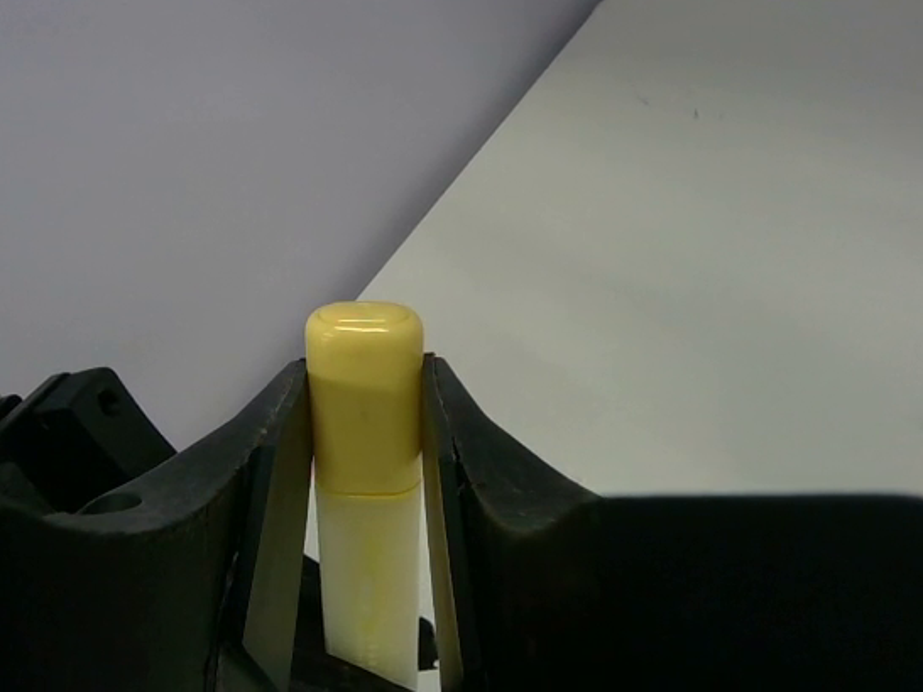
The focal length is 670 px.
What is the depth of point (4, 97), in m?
0.448
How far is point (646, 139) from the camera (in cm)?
53.0
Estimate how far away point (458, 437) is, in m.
0.099
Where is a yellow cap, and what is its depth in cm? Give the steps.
Position in the image: (364, 346)
Endpoints: (364, 303), (364, 493)
Apparent size = 493 - 303 = 190 px
Physical size: about 4.1 cm
Distance from the camera = focal length * physical size / apparent size = 670 * 4.1 / 190 = 14.5 cm
